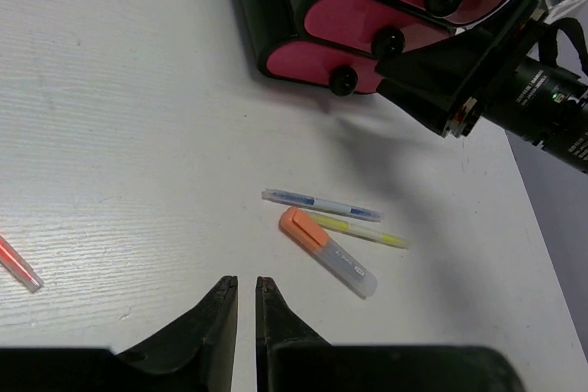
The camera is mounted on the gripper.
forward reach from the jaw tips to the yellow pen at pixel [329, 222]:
17 cm
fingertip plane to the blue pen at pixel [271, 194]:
18 cm
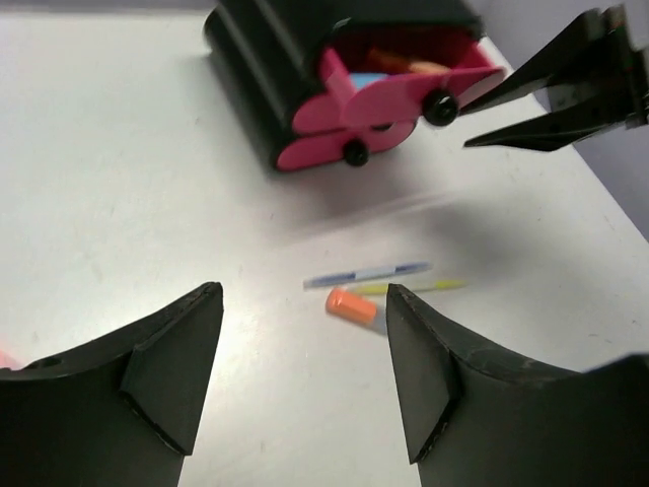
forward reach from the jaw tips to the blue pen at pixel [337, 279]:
14 cm
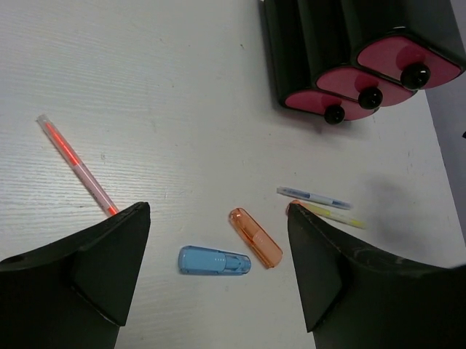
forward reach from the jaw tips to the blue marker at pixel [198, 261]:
4 cm
